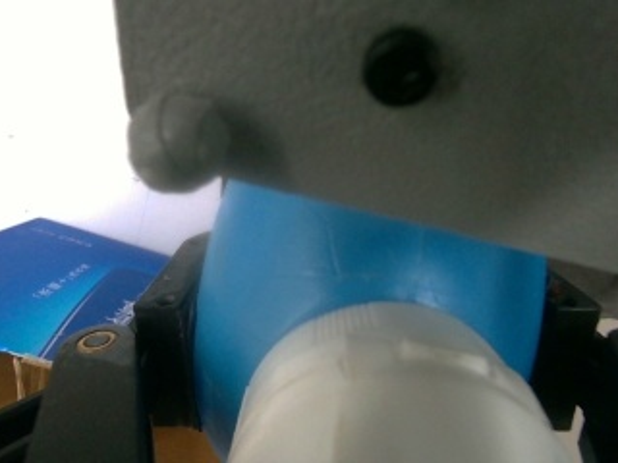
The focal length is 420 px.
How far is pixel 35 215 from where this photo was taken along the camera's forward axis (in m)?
0.34

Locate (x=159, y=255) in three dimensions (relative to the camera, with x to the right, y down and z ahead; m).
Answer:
(-0.123, 0.020, 0.341)

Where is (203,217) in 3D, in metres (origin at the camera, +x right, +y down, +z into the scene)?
(-0.086, -0.012, 0.340)

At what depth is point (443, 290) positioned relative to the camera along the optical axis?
6.5 cm

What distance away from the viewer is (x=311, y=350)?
56 mm

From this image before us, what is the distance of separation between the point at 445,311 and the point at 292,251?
2.5cm

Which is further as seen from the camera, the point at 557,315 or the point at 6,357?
the point at 6,357

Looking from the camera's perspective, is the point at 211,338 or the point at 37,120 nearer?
the point at 211,338

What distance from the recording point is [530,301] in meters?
0.07

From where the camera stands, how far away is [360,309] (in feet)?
0.20

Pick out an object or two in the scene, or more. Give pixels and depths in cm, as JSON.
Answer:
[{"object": "blue bottle", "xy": [358, 261], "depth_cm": 6.5}]

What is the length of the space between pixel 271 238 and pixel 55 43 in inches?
12.88

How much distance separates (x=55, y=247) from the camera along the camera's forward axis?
298 mm

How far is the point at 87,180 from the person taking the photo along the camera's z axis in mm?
332

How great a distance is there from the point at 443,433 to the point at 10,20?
0.39 meters

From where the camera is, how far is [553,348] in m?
0.07

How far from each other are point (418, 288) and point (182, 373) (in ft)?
0.15

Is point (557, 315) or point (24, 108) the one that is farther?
point (24, 108)
